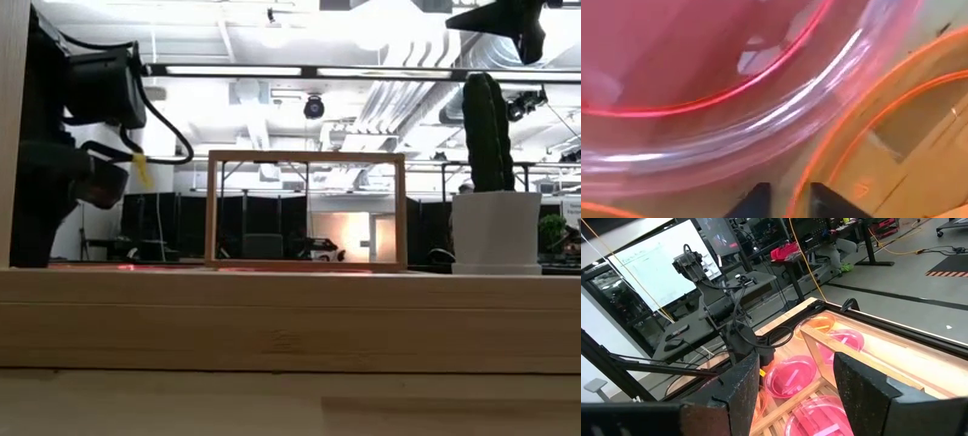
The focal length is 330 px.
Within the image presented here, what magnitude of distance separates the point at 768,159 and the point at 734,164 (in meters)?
0.011

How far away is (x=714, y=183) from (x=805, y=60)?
4.4 cm

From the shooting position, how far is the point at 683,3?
0.083 meters

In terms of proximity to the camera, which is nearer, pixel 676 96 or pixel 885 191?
pixel 676 96

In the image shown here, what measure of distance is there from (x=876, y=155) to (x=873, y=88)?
24 millimetres

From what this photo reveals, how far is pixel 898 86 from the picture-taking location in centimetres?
10.9

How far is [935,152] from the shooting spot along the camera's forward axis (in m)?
0.120

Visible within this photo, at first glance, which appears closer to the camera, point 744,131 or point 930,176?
point 744,131

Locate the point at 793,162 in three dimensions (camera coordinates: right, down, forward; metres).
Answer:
(0.006, 0.017, 0.101)

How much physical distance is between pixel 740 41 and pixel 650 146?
37 mm

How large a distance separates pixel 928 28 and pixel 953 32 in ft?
0.033

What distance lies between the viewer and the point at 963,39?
0.112m

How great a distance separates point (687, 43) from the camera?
8.5 cm

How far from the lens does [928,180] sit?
4.89 inches

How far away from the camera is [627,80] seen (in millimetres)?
83

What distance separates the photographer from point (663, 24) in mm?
83

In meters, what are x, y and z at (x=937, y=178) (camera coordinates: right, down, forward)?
(0.062, 0.027, 0.126)

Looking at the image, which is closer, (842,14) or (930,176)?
(842,14)

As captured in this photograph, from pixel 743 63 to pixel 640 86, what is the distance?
0.089ft

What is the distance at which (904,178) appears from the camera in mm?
113

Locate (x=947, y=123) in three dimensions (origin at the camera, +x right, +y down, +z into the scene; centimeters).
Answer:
(6.1, 0.5, 11.8)
